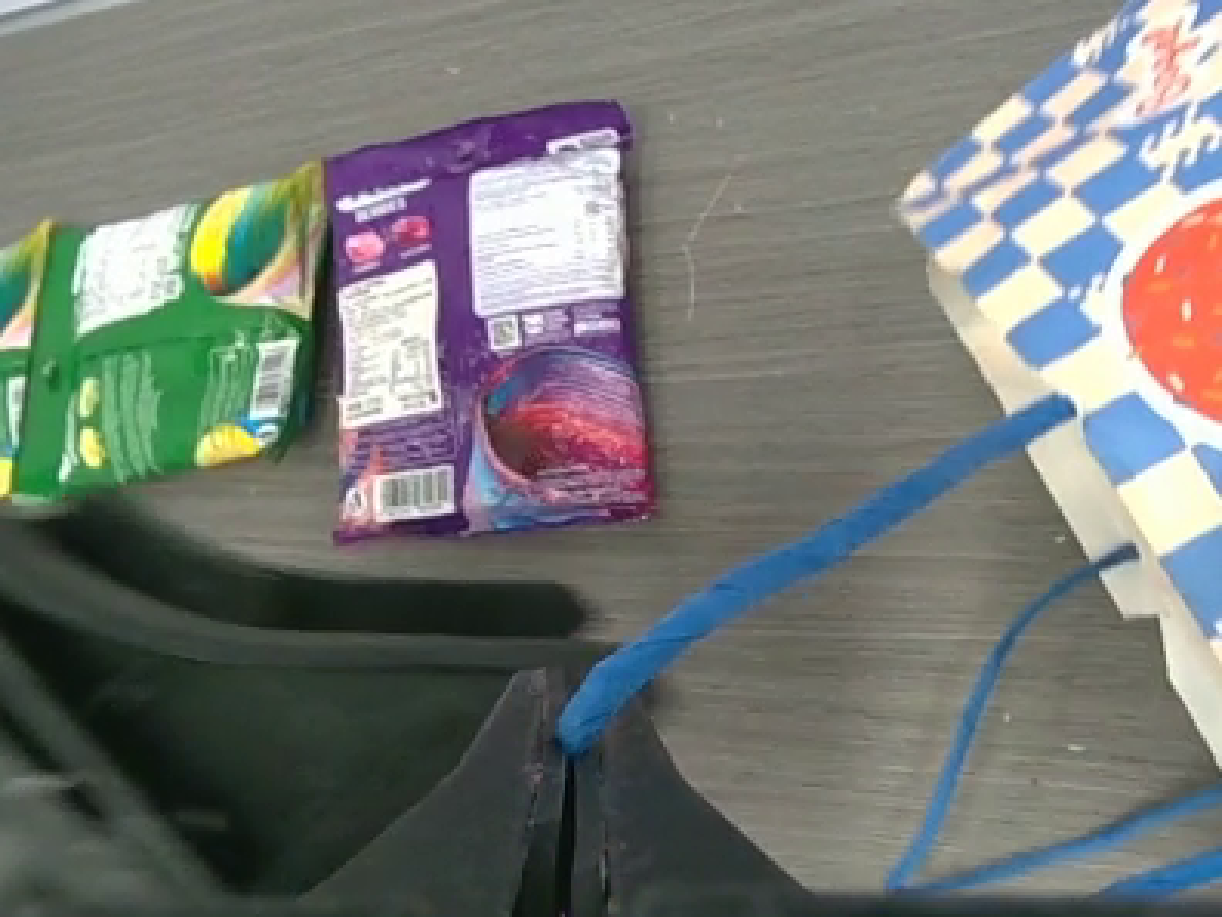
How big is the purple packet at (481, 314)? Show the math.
Real size: about 15.8 cm
Opposite edges: (469, 125), (496, 529)
Size in pixels = sqrt((496 - 469)^2 + (529 - 125)^2) = 405 px
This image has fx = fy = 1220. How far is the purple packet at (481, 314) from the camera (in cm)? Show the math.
Depth = focal length * real size / size in pixels = 1220 * 15.8 / 405 = 47.6 cm
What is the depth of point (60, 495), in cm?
56.1
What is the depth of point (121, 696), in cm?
19.2
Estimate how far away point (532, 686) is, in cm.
13.8
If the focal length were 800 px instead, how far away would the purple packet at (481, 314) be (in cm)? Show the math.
Depth = focal length * real size / size in pixels = 800 * 15.8 / 405 = 31.2 cm
